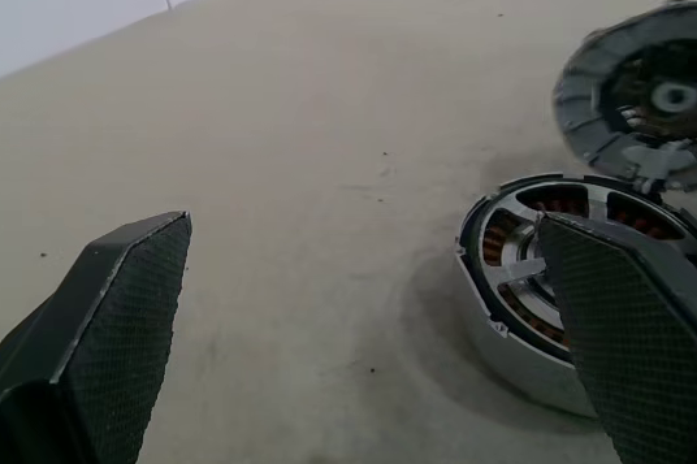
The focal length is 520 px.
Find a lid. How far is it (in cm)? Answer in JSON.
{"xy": [641, 95], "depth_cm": 18.9}
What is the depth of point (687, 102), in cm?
18.2
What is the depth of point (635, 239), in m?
0.077
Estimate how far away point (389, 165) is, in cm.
28.2
